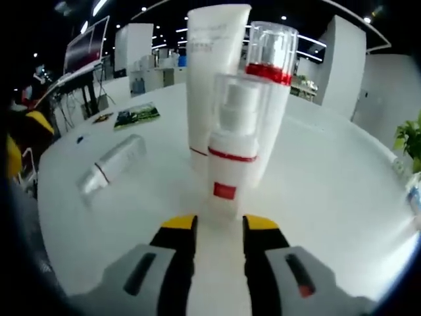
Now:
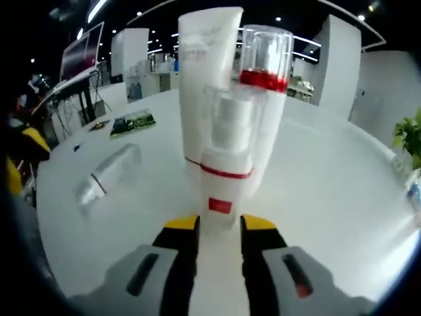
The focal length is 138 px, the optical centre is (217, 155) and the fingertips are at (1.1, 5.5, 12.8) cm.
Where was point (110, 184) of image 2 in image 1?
[114, 173]
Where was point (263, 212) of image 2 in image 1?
[265, 211]
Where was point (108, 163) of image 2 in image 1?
[112, 153]
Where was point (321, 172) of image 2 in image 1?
[322, 170]
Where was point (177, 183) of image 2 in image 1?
[181, 175]
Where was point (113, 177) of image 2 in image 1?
[117, 167]
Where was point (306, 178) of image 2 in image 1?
[308, 175]
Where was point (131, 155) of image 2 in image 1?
[136, 145]
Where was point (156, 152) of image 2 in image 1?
[161, 144]
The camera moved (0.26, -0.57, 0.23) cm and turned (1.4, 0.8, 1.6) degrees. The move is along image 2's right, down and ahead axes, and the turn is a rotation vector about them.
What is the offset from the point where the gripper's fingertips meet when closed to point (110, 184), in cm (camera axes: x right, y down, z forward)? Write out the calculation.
Same point in image 1: (114, 173)
Lens distortion: too large to triangulate
Depth by eye ≈ 14.0 cm
Right of the camera ≈ -14.2 cm
Down from the camera ≈ 3.8 cm
Offset = (right, down, depth) - fingertips = (-14.2, 3.8, 14.0) - (1.1, 5.5, 12.8) = (-15.3, -1.7, 1.2) cm
Between the fingers? no
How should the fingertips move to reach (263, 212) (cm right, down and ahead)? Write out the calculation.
Same point in image 1: (265, 211)
Lens distortion: small
Without the rotation = (265, 211) rotated by (-1.4, -0.8, -1.6) degrees = (265, 213)
Parallax in x = 265 - 263 = 2 px, too small to triangulate
Depth by eye ≈ 14.2 cm
Right of the camera ≈ 5.2 cm
Down from the camera ≈ 6.5 cm
Offset = (right, down, depth) - fingertips = (5.2, 6.5, 14.2) - (1.1, 5.5, 12.8) = (4.1, 1.0, 1.4) cm
Between the fingers? maybe
